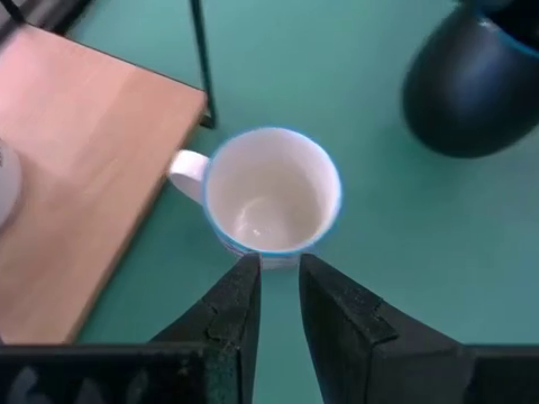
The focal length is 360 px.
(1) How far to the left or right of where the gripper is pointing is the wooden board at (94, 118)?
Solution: Left 13.9 cm
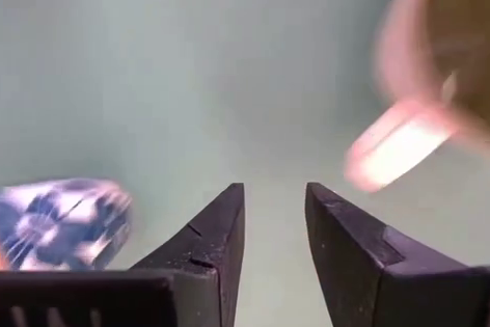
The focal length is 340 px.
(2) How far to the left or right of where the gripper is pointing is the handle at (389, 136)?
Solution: Right 6.1 cm
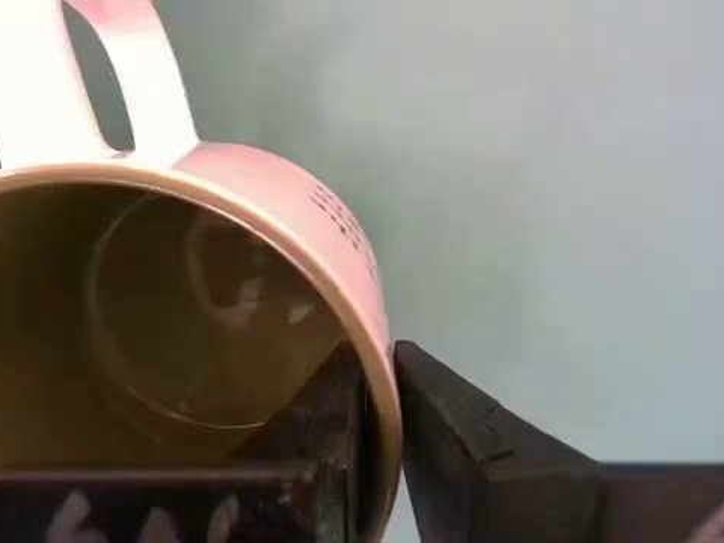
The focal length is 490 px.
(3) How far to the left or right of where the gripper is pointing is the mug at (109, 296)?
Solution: Left 7.4 cm
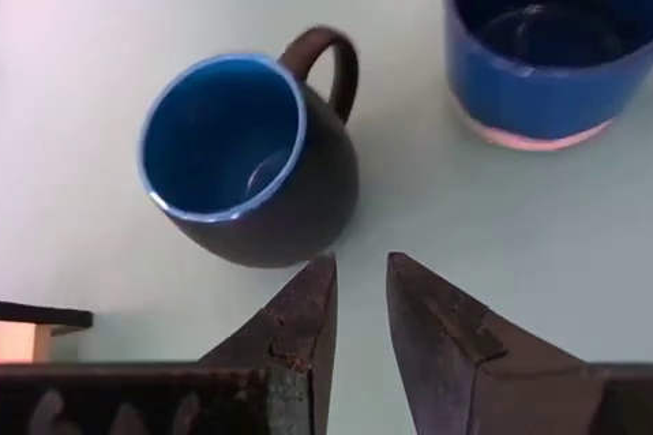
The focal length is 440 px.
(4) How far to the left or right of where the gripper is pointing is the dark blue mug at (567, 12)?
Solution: Right 14.3 cm
